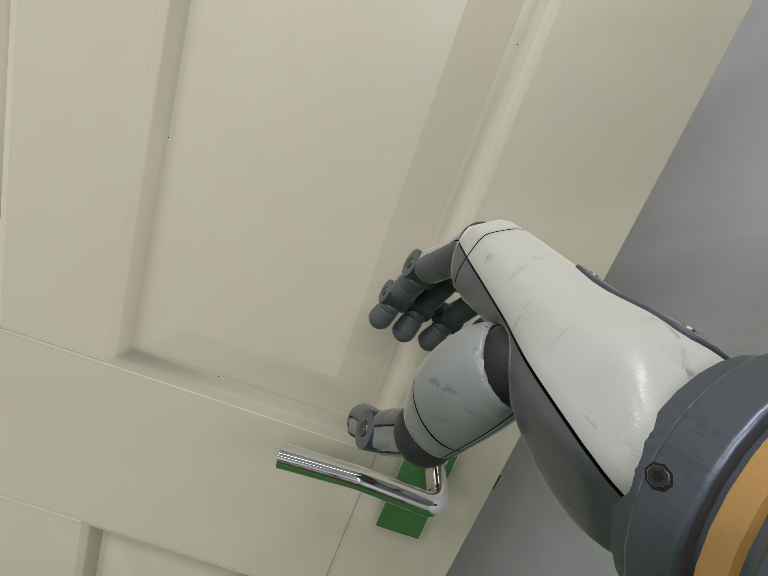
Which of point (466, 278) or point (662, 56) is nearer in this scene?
point (466, 278)

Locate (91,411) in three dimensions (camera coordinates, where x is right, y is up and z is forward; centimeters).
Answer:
(-25.5, -10.7, 31.6)

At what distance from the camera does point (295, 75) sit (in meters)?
0.240

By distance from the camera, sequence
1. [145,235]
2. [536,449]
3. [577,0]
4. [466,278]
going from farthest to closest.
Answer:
[145,235], [577,0], [466,278], [536,449]

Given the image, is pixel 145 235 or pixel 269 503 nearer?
pixel 145 235

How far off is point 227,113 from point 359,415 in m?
0.219

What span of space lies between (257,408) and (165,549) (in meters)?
0.210

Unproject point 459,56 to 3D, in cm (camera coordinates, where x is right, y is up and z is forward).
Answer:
(4.9, 14.9, 23.4)

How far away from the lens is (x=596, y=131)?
9.27 inches

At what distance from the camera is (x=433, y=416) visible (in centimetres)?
10.6

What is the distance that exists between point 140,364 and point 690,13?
0.458 meters

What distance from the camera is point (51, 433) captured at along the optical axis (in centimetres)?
32.4

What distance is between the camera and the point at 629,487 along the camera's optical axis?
0.061 meters

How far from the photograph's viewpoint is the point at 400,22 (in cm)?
22.9

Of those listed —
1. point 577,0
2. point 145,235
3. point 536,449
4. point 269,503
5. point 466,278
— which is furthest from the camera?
point 269,503

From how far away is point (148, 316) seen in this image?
0.301m

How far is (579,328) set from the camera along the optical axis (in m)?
0.077

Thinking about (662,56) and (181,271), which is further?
(181,271)

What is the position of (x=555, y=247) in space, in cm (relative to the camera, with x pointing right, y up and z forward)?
(12.1, 2.9, 25.6)

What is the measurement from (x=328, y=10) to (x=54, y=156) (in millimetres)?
219

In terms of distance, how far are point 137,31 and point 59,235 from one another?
15.8 centimetres

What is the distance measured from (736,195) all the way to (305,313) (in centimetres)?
83.3

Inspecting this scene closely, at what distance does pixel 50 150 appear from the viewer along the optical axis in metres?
0.259
